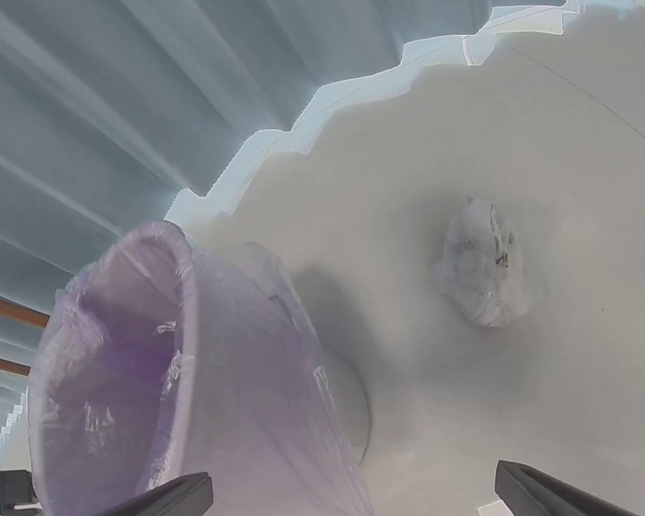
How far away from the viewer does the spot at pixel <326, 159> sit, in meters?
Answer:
approx. 0.542 meters
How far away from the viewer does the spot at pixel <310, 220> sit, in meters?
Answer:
approx. 0.484 meters
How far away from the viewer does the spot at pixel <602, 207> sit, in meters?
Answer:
approx. 0.271 meters
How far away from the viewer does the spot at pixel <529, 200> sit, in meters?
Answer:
approx. 0.321 meters
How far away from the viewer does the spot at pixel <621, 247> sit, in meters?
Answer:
approx. 0.240 meters
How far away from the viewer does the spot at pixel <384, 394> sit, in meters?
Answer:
approx. 0.297 meters
